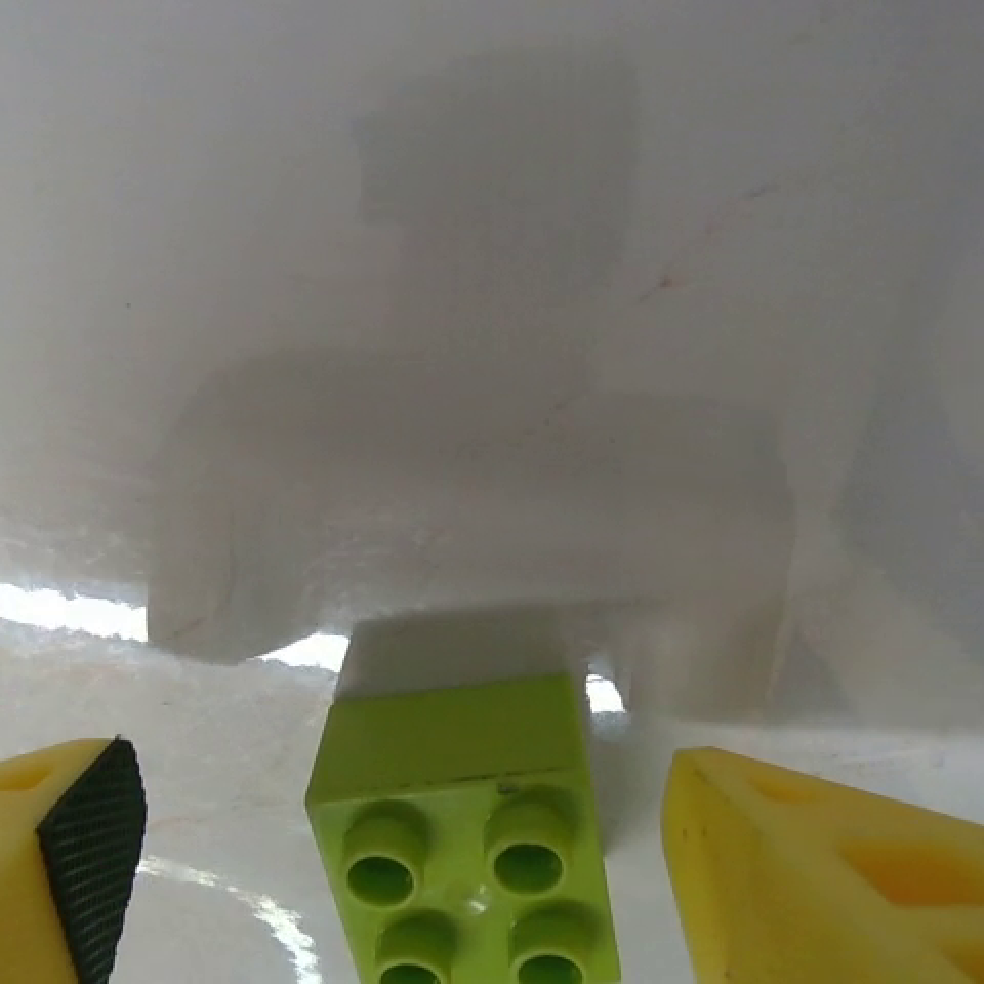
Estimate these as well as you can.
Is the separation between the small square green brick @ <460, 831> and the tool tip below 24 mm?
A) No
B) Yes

B

